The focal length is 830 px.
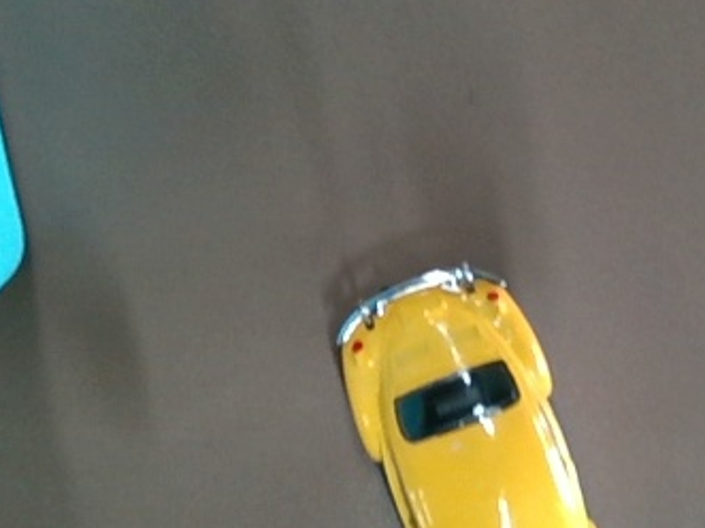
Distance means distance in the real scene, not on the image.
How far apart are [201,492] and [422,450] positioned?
0.063 metres

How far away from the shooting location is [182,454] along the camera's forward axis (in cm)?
20.5

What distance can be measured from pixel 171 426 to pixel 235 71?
0.277 ft

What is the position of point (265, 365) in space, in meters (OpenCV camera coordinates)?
(-0.020, 0.024, 0.202)

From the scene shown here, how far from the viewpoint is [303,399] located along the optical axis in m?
0.204

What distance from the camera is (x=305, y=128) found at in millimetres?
191

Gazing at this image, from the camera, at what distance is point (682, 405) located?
0.684ft

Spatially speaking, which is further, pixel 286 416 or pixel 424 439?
pixel 286 416

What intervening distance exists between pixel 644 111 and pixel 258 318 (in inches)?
4.13

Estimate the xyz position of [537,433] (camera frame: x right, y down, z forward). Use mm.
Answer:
(40, 37, 176)

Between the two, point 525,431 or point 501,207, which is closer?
point 525,431

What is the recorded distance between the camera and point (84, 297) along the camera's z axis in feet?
0.643

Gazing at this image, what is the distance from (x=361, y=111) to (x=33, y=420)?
0.104 metres

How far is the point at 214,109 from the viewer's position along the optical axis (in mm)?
189

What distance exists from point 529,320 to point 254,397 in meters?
0.070

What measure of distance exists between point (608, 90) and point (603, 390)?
7.6 cm

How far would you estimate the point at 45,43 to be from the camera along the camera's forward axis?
0.607ft

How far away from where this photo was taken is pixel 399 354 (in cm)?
18.1

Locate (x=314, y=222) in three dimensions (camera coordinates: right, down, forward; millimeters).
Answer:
(-8, -10, 195)

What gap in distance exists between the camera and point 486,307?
0.183 metres
